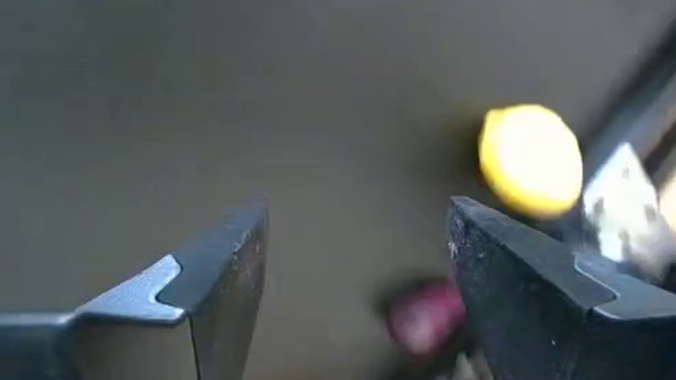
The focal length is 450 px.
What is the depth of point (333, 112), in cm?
23.4
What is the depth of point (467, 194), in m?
0.286
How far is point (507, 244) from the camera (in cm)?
7.9
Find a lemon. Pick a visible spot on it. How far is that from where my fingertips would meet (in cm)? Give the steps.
Where the fingertips would meet: at (372, 224), depth ≈ 10.9 cm
Lemon: at (529, 149), depth ≈ 24.5 cm
Forward = object depth - fingertip depth = 24.5 - 10.9 = 13.6 cm
Right of the fingertips ≈ 9.9 cm
Down from the fingertips ≈ -1.8 cm
Total distance = √(forward² + right² + down²) = √(13.6² + 9.9² + (-1.8)²) = 16.9 cm
